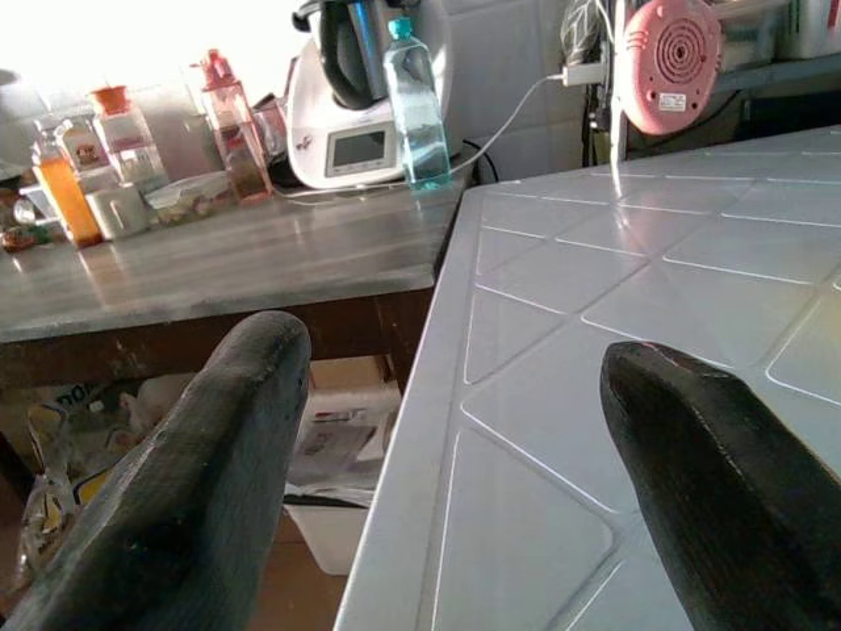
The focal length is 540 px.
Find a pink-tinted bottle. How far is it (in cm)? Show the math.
Location: (226, 105)
Edges: (215, 130), (252, 118)
Size in the image = sqrt((252 - 215)^2 + (130 - 118)^2) = 39 px
Real size: about 7.3 cm
Distance from the camera = focal length * real size / size in the image = 540 * 7.3 / 39 = 101.1 cm
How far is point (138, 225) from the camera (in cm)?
95.9
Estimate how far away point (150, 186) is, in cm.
104.5
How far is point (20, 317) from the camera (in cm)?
62.7
